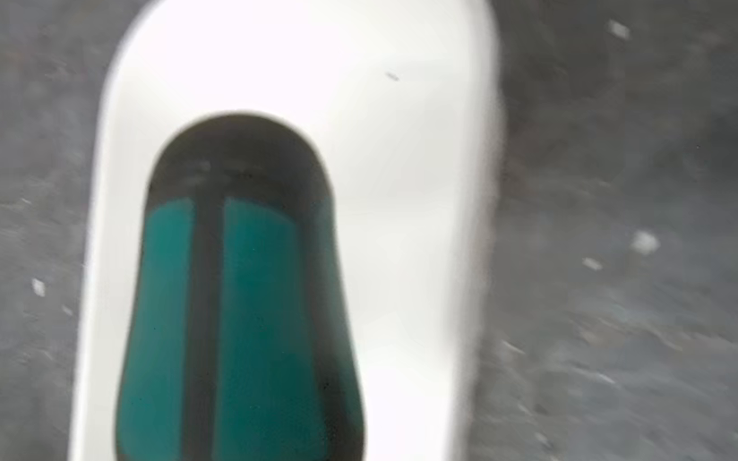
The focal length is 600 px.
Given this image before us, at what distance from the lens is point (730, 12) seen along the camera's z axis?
22.6 cm

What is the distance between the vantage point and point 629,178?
0.229 meters

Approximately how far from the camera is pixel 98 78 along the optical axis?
350 millimetres

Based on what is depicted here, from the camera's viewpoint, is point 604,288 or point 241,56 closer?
point 604,288

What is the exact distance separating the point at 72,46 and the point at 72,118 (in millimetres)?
42

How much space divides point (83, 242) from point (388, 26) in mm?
213

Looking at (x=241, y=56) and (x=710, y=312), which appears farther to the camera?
(x=241, y=56)

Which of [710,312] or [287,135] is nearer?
[287,135]

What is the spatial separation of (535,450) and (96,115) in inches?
11.39

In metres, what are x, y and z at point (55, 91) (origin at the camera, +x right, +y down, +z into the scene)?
(-0.200, -0.083, 0.367)

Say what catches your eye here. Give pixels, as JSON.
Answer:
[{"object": "green-and-black handle", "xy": [239, 400]}]

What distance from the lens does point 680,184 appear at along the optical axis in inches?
8.78

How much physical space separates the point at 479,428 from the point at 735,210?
104mm

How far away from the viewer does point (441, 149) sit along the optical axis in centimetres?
25.5

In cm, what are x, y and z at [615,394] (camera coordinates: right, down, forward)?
(8.1, 5.4, 21.9)

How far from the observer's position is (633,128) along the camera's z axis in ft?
0.759

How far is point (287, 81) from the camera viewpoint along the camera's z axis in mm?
283

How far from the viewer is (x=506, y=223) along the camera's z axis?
9.56 inches
